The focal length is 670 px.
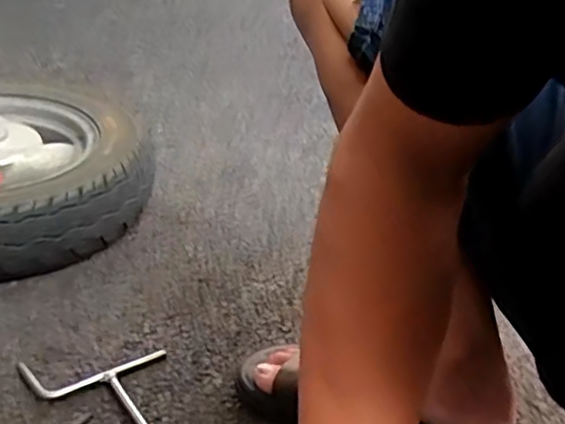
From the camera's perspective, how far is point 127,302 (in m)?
0.761

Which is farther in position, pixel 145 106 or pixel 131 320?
pixel 145 106

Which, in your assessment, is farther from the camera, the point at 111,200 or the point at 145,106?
the point at 145,106

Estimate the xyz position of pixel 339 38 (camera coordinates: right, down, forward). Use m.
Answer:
(0.044, -0.133, 0.528)

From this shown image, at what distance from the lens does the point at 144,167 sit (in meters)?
0.884

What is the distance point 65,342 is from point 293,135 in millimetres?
592

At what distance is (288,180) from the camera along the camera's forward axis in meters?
1.038

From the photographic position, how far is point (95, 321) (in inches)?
28.90

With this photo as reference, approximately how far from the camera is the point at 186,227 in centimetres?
90.5

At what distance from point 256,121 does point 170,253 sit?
0.420 m

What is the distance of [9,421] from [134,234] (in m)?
0.310

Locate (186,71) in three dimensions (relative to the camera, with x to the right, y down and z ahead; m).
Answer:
(-0.195, -0.284, 1.400)

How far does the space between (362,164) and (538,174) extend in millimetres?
134

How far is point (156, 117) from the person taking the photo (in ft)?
3.845

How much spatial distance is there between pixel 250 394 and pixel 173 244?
29.3cm

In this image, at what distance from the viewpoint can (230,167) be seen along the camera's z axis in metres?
1.053

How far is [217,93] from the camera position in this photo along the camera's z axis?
1.324 metres

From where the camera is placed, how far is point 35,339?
27.44 inches

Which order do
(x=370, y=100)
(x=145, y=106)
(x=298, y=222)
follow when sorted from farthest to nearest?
(x=145, y=106) > (x=298, y=222) > (x=370, y=100)

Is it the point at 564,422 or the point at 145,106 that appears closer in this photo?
the point at 564,422

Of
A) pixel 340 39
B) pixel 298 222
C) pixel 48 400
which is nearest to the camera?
pixel 340 39

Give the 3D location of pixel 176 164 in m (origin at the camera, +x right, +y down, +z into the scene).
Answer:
(-0.163, -0.072, 1.048)

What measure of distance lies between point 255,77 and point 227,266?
61.6 cm
